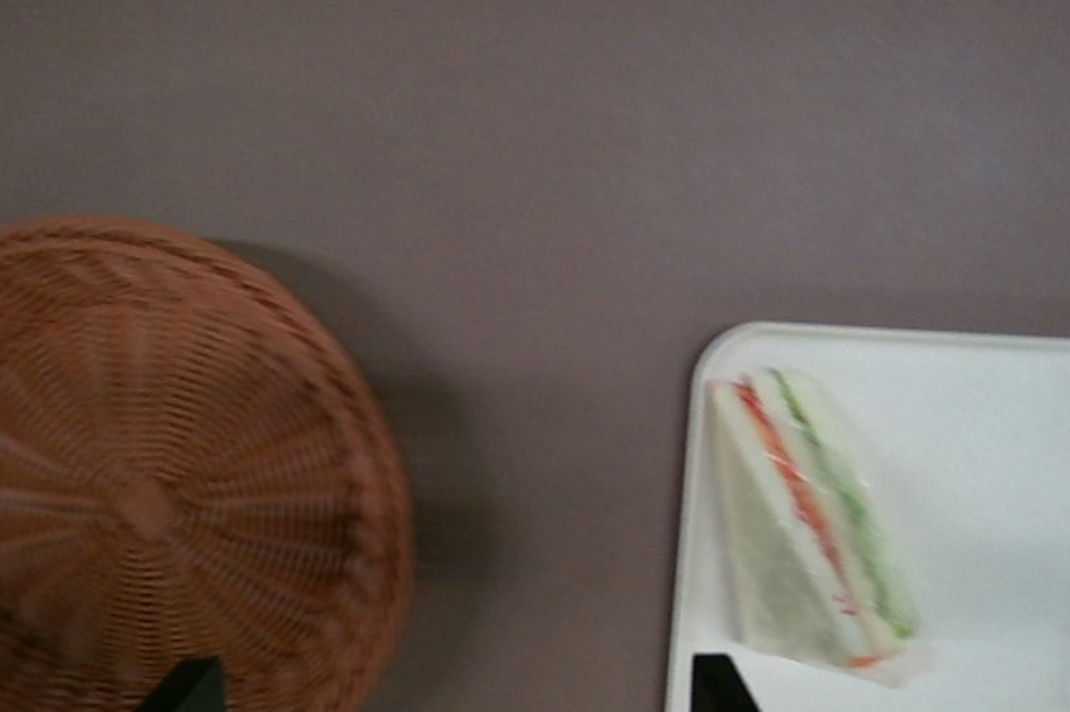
Edge to edge, the sandwich spans 76 mm.
Along its longest axis, the sandwich measures 162 mm.
Between the basket seen at (146, 471) and the sandwich seen at (823, 596), the distance is 361 mm.
